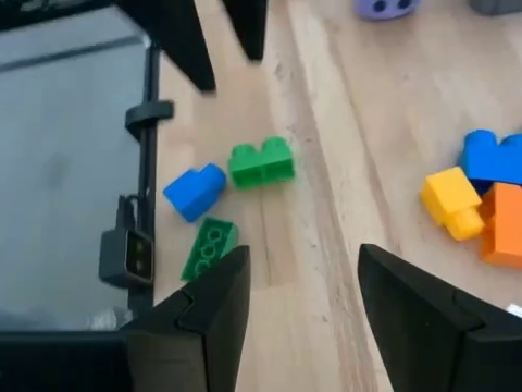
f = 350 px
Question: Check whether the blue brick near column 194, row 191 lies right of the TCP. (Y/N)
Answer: N.

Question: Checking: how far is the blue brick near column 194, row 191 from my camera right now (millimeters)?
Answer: Around 337 mm.

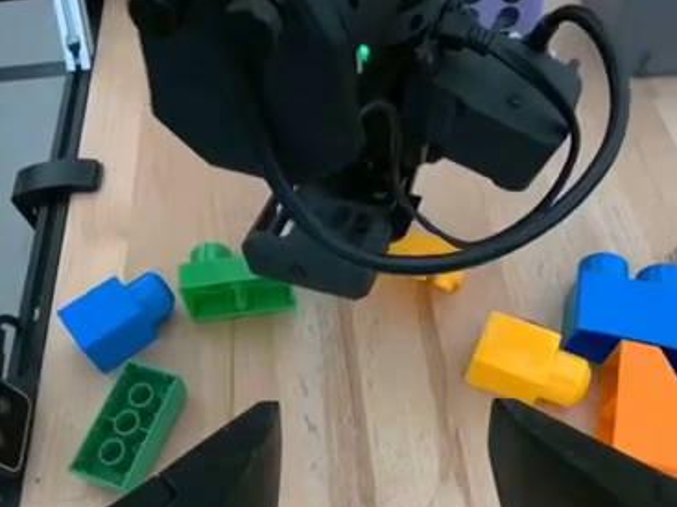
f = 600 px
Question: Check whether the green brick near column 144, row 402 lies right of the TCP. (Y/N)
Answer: N.

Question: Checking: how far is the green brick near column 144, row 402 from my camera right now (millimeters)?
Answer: Around 318 mm.

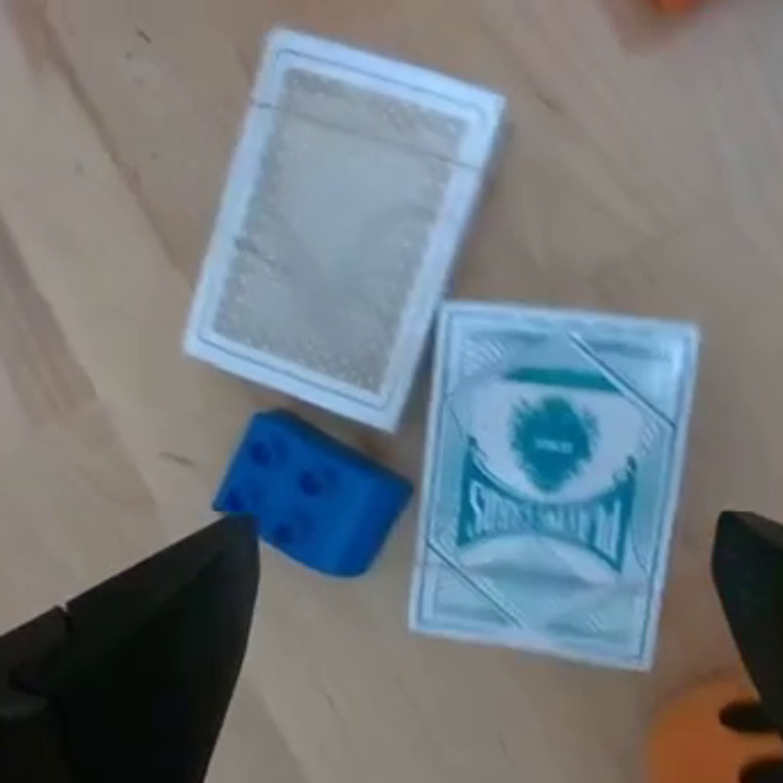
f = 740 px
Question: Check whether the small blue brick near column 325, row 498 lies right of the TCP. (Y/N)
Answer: N.

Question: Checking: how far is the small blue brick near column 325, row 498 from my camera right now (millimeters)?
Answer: Around 204 mm.

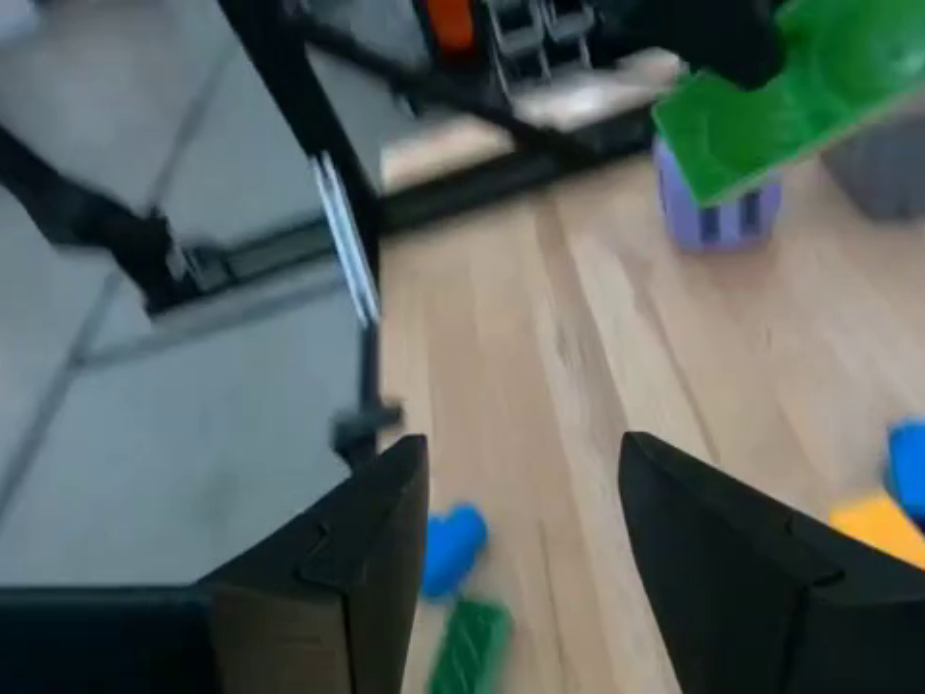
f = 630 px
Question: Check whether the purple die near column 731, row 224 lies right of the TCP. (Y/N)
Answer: Y.

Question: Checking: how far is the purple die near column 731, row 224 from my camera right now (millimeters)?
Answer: Around 474 mm.

